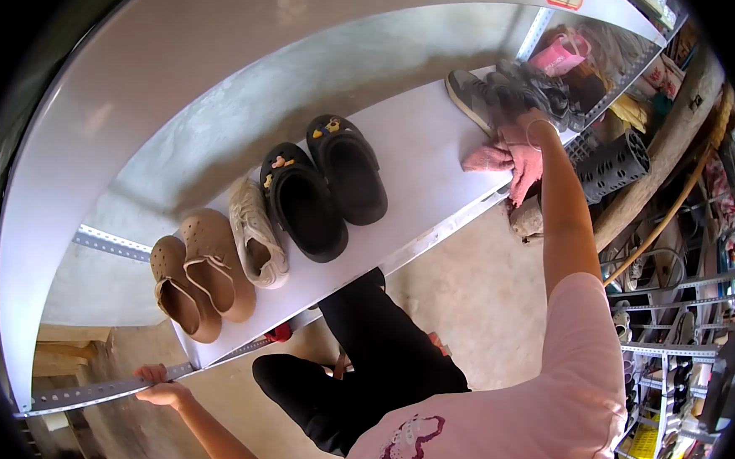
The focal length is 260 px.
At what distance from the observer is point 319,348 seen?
3.656 feet

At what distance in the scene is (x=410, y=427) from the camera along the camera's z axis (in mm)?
240

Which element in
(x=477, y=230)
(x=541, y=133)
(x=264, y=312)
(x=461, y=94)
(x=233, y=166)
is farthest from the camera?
(x=477, y=230)

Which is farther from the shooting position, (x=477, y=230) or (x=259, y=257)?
(x=477, y=230)

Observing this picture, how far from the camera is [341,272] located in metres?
0.447

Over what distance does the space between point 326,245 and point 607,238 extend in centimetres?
108.9

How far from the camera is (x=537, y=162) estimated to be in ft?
1.379

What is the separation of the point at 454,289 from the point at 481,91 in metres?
0.877

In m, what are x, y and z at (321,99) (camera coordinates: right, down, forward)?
(-0.114, -0.324, 0.575)

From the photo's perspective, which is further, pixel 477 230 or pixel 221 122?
pixel 477 230

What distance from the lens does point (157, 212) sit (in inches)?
19.78

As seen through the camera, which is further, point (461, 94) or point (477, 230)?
point (477, 230)

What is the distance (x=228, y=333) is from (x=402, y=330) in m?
0.357

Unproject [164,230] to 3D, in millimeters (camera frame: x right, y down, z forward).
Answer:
(-610, -12, 598)

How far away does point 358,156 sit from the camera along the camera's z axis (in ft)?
1.381

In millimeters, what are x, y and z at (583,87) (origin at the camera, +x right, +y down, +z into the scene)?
(911, -644, 680)

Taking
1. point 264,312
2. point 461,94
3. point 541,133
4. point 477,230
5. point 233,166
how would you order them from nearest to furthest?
1. point 541,133
2. point 264,312
3. point 461,94
4. point 233,166
5. point 477,230

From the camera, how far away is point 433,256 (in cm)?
116.7

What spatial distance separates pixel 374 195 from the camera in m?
0.429

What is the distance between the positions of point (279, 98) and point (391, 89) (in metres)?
0.312

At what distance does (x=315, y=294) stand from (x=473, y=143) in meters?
0.443

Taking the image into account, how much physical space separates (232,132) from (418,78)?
0.524 meters

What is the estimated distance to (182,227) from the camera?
1.323 feet
